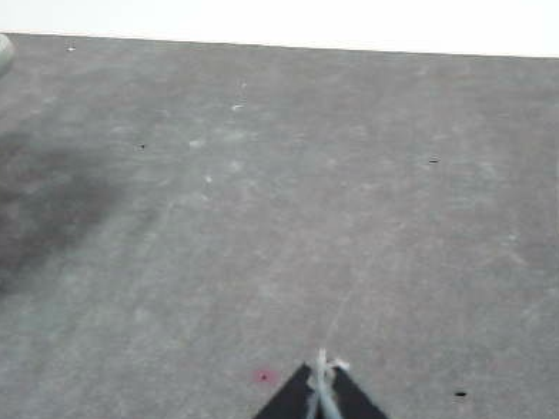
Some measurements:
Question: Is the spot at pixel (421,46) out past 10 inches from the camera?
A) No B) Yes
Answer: B

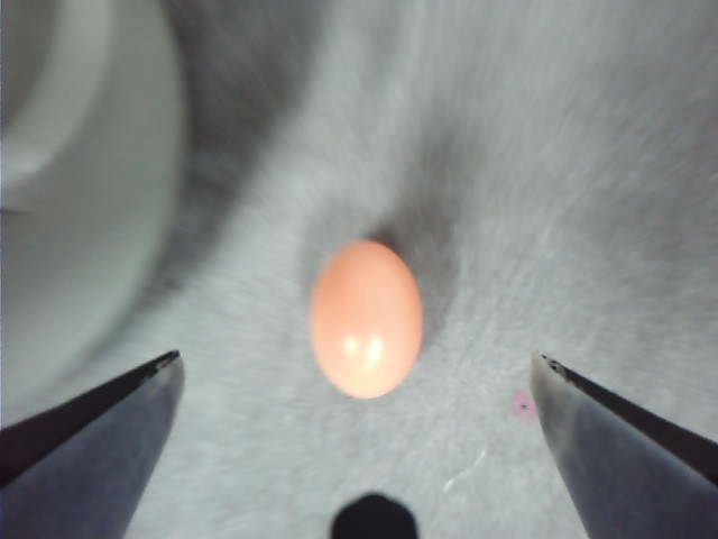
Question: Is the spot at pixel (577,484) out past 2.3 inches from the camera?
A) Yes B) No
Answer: A

